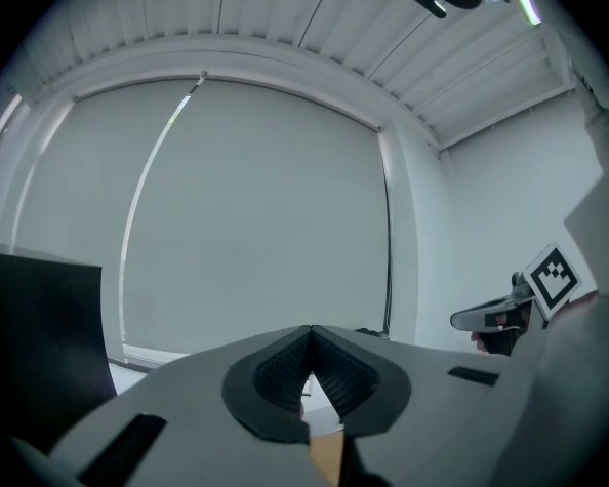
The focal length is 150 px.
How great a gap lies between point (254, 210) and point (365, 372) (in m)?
0.826

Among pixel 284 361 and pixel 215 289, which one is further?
pixel 215 289

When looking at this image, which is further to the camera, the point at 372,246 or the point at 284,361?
the point at 372,246

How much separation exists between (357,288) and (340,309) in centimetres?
18.0

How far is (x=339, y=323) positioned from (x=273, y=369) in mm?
950

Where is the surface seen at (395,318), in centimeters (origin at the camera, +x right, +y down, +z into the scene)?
(70.2, 57.6, 100.9)

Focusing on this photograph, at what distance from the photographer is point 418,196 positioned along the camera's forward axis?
1051 mm

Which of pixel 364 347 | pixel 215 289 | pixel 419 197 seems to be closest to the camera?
pixel 364 347

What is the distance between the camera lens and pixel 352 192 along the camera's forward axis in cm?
106.8

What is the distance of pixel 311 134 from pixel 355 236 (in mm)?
813

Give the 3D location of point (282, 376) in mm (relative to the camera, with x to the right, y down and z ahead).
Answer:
(-13, 73, 67)

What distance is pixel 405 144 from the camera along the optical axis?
3.815 feet

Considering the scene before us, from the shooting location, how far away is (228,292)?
679 millimetres

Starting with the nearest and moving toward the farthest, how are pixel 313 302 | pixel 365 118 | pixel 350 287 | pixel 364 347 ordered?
1. pixel 364 347
2. pixel 313 302
3. pixel 350 287
4. pixel 365 118

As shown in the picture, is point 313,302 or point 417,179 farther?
point 417,179

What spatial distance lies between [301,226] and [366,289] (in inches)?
24.40

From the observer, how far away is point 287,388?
7.0 centimetres

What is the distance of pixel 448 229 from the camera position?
1198mm

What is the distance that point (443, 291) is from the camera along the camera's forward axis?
3.269 feet

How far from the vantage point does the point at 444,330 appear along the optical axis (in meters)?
0.949

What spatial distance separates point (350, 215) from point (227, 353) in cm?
105.3

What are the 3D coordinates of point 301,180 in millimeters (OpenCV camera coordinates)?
(-17, -389, 925)

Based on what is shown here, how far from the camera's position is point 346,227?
3.272ft
